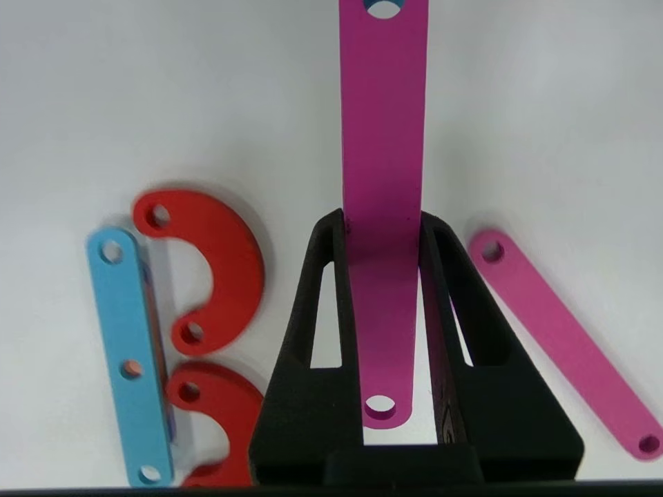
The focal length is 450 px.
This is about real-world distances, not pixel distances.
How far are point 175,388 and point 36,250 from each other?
0.084 meters

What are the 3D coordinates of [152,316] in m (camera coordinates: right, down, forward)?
(-0.076, 0.029, 0.193)

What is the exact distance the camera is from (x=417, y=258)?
122 mm

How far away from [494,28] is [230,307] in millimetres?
149

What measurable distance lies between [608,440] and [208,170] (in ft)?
0.689

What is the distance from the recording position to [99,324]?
185 mm

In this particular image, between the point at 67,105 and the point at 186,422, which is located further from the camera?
the point at 186,422

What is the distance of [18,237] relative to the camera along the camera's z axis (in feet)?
0.642

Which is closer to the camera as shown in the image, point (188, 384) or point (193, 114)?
point (193, 114)

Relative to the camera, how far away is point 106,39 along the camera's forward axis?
0.176 meters

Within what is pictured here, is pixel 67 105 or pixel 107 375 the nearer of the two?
pixel 67 105

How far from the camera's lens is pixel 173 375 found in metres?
0.192

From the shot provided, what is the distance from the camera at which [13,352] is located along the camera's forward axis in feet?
0.678

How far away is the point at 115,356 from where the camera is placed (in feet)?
0.615

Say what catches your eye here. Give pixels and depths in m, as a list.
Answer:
- pink bar (382, 138): 0.110 m
- blue bar (128, 353): 0.187 m

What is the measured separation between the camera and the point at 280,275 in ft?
0.619

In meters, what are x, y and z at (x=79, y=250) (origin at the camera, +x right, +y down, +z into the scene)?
(-0.107, 0.001, 0.194)

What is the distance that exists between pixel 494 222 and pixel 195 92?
13.0cm
